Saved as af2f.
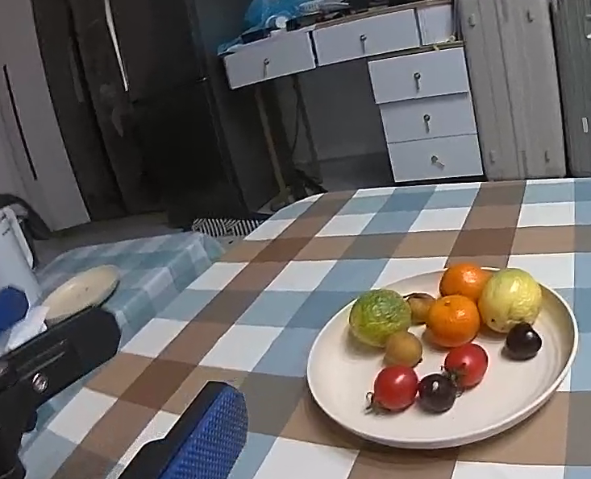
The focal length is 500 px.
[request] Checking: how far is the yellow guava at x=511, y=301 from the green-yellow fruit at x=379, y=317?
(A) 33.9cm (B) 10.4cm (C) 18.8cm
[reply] (B)
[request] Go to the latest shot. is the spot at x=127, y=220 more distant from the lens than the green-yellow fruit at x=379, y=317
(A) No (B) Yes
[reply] (B)
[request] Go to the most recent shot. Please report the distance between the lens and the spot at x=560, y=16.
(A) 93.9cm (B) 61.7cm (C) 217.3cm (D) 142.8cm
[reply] (D)
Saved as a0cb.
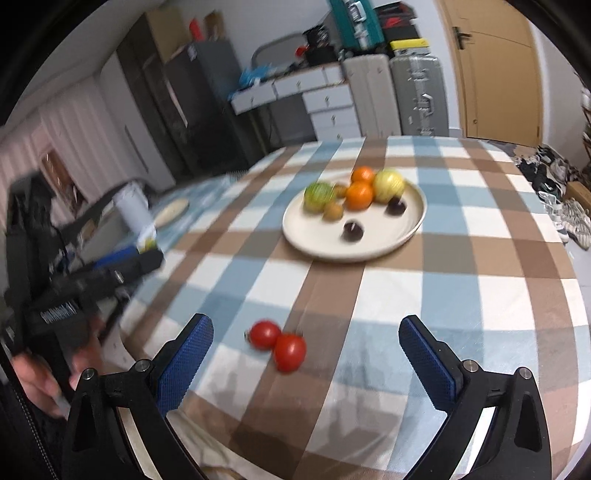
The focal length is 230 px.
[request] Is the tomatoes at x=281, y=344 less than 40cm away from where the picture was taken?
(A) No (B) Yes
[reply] (B)
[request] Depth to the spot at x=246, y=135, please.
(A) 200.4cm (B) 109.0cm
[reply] (A)
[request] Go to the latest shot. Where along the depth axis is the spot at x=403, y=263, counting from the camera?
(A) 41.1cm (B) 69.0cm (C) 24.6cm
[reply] (C)
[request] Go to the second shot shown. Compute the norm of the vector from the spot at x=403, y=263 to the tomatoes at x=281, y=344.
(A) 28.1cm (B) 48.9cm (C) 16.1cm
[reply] (C)
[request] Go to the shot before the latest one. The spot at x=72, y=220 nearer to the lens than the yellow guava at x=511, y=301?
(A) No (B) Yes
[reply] (A)
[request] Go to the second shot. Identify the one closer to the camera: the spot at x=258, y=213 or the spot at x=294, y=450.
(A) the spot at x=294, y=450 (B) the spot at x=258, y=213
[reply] (A)
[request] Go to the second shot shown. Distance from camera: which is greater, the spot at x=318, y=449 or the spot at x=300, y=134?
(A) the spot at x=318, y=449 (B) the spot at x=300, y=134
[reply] (B)
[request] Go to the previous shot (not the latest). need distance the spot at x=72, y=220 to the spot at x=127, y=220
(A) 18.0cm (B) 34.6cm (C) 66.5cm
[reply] (C)
